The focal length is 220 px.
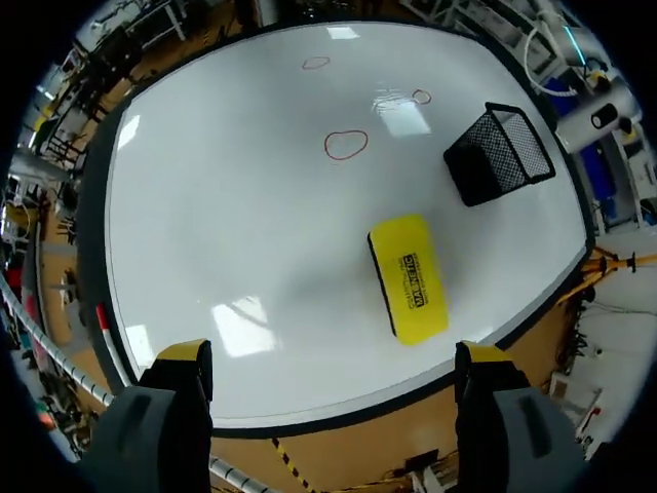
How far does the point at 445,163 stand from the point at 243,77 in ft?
0.973

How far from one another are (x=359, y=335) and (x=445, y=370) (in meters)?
0.113

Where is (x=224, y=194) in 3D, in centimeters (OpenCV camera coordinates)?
(-11.3, -5.9, 19.9)

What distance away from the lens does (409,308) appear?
0.558 ft

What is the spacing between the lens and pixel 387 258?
0.573 ft

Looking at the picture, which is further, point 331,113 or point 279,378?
point 331,113

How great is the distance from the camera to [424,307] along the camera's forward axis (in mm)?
170

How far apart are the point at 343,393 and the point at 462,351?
0.152 m

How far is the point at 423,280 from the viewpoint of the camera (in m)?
0.172

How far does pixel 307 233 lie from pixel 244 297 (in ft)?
0.280

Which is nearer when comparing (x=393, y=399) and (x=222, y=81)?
(x=393, y=399)

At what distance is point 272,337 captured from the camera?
0.188m

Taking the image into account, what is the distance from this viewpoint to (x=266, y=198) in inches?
7.88

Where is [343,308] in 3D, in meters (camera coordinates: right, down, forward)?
(0.009, 0.053, 0.194)

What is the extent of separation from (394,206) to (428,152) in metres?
0.086

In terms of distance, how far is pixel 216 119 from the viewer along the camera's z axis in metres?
0.207

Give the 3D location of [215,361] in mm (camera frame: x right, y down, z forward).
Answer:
(-125, 116, 182)

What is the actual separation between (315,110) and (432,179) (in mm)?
154

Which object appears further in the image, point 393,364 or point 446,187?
point 446,187

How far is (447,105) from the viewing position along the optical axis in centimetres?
22.5

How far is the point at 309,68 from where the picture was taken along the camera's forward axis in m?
0.220
